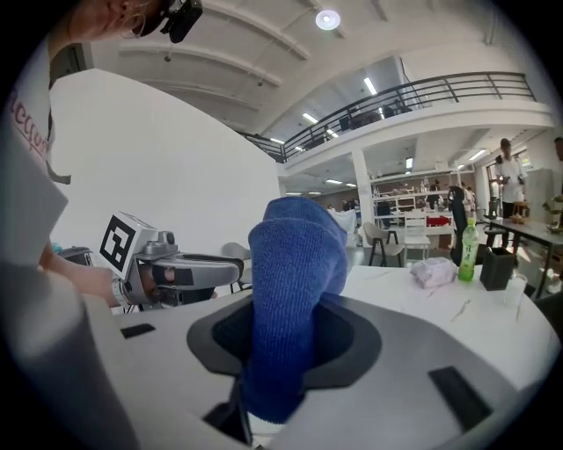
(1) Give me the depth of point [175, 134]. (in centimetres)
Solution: Estimated at 112.3 centimetres.
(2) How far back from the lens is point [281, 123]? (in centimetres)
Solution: Maybe 510.8 centimetres.
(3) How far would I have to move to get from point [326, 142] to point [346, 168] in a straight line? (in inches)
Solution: Around 67.0 inches, point to point.
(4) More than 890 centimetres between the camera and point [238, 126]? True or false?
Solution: false
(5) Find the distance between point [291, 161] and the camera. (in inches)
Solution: Roughly 147.4 inches from the viewpoint.
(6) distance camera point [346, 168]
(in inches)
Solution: Close to 163.9 inches.
